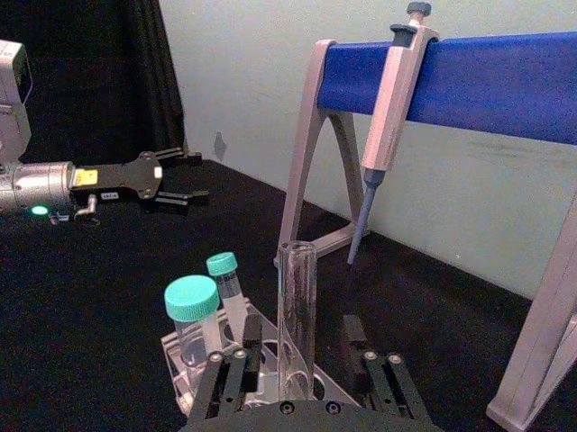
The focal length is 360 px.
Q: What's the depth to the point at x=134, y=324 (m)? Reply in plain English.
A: From where the picture was taken, the point at x=134, y=324 is about 0.394 metres away.
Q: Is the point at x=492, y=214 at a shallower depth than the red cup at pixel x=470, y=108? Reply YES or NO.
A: I'd need a view that shows the red cup, and this one doesn't.
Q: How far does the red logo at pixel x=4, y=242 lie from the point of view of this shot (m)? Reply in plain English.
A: There isn't a red logo in this view.
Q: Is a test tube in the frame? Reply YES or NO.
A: YES
